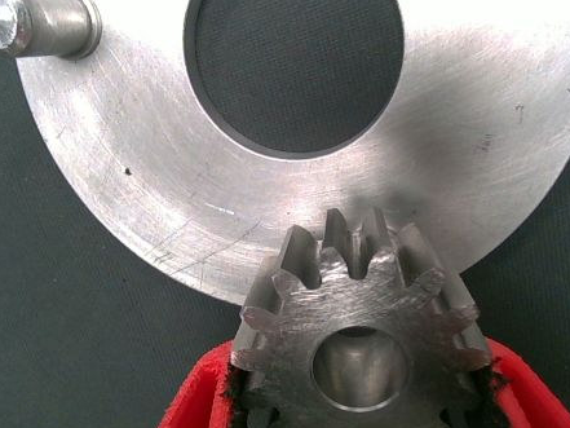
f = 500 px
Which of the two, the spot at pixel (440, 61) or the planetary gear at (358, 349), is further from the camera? The spot at pixel (440, 61).
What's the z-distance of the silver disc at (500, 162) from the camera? 11.3 centimeters.
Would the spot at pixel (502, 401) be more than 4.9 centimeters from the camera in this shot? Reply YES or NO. YES.
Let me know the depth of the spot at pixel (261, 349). 7.8 centimeters.
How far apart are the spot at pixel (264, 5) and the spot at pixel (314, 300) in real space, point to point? 7.4 centimeters.
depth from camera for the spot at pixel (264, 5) 11.7 centimeters.
